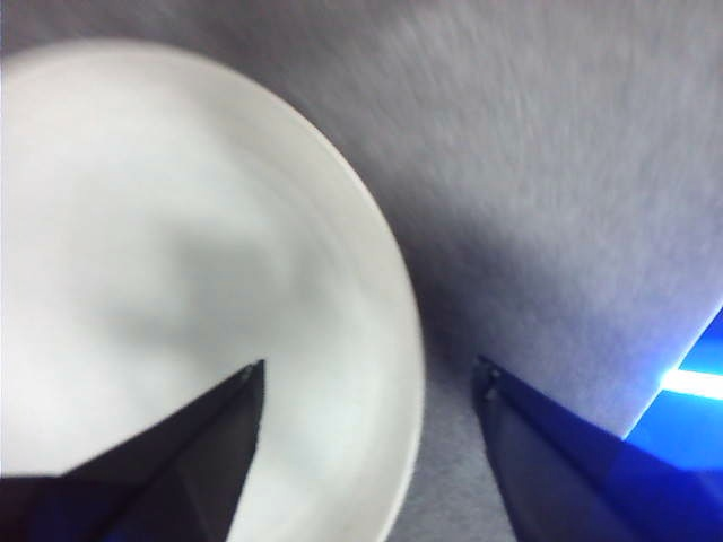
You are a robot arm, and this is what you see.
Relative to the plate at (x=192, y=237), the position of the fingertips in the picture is lower.
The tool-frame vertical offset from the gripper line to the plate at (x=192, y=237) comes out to 2.2 centimeters up.
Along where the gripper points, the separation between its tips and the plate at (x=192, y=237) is 5.1 centimeters.
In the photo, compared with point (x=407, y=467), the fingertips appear higher.
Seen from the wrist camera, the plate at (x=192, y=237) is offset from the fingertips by 5.9 centimeters left.
